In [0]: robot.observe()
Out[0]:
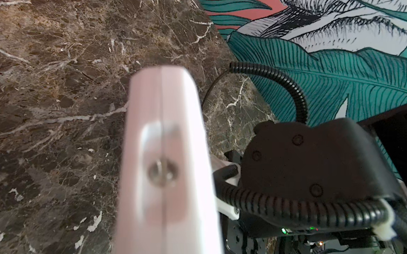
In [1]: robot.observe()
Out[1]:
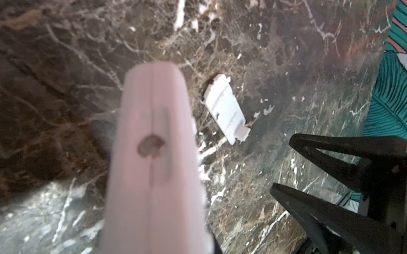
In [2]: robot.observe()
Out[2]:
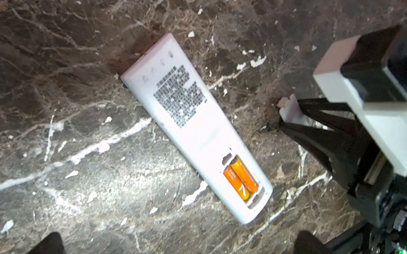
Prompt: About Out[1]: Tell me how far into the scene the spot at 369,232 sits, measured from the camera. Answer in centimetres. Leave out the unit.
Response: 17.1

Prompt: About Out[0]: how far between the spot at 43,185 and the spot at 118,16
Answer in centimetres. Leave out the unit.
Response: 28.4

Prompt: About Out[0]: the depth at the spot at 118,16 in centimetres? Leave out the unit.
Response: 37.9

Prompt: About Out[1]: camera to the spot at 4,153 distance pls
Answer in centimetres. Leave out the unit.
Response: 8.4

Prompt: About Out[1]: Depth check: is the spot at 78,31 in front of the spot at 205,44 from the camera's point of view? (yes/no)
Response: Yes.

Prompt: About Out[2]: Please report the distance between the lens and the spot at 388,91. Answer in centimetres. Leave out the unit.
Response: 14.3

